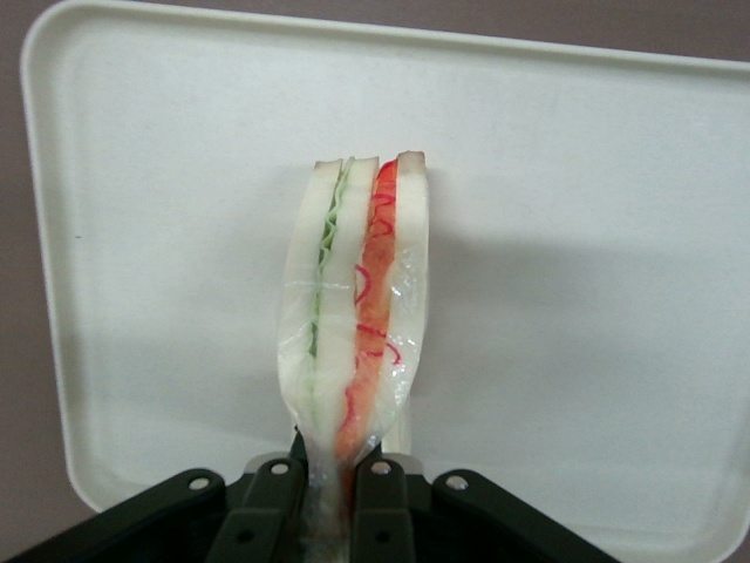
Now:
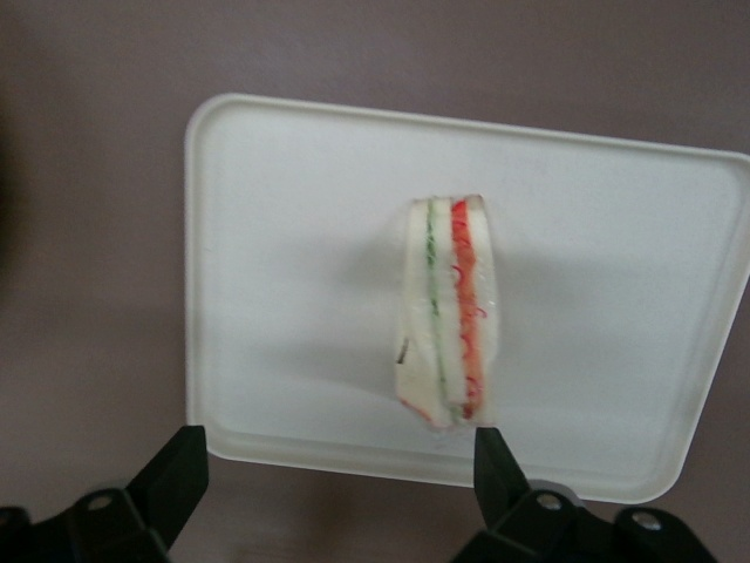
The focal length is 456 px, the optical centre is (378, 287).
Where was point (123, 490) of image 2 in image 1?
on the gripper
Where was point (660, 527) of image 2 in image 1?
on the gripper
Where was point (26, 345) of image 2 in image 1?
out of view
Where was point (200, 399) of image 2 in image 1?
[85, 444]
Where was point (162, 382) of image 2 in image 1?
[30, 423]
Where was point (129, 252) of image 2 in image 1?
out of view
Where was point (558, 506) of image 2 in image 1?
on the gripper
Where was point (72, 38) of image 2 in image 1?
out of view
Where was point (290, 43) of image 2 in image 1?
out of view
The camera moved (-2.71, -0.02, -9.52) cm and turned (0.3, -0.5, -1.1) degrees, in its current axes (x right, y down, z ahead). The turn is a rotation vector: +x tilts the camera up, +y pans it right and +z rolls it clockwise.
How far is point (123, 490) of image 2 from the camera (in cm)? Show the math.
Same point in image 1: it moves with the camera, so can't triangulate
Estimated depth ≈ 10.9 cm
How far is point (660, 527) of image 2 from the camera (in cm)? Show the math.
Same point in image 1: it moves with the camera, so can't triangulate
Estimated depth ≈ 9.2 cm
